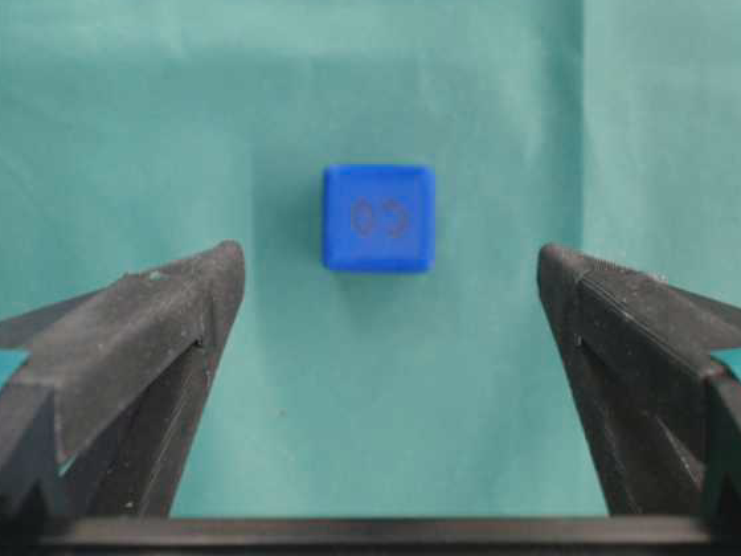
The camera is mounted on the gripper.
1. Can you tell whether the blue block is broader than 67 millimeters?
No.
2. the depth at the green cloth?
342 millimeters.
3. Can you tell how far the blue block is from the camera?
301 millimeters.
